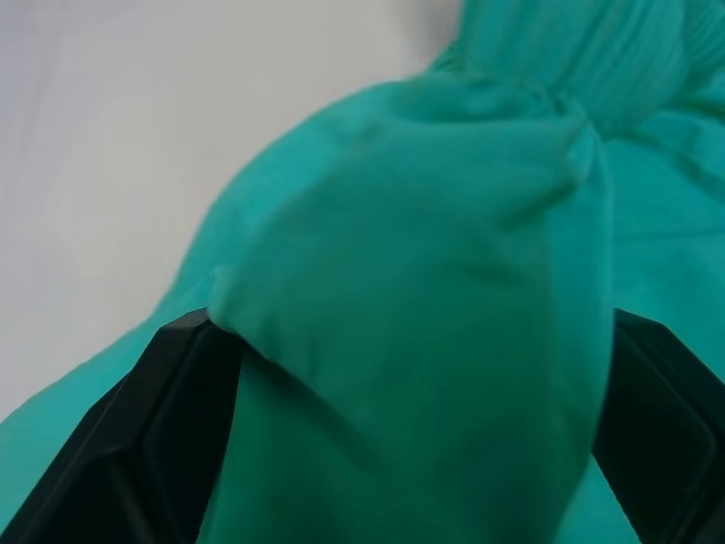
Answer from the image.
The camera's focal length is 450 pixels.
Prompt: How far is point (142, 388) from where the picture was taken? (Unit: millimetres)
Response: About 66 millimetres.

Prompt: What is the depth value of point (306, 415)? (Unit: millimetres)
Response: About 88 millimetres.

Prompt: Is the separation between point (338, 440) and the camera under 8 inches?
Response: Yes.

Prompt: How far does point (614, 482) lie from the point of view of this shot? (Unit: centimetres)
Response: About 7.8 centimetres.

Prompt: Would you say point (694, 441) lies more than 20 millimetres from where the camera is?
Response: Yes.

